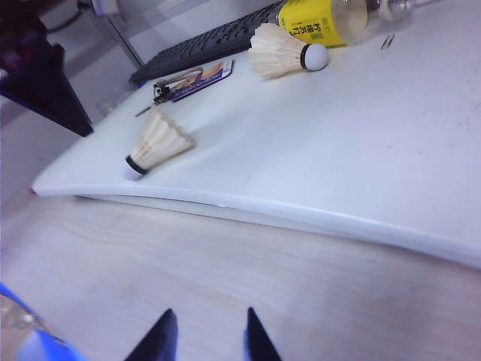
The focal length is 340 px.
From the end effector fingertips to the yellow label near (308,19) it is 37.3 centimetres.
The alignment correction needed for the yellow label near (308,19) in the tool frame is 7.3 centimetres right and 3.3 centimetres up.
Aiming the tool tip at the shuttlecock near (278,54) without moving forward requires 4.0 centimetres right and 0.0 centimetres up.
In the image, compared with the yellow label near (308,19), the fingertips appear lower.
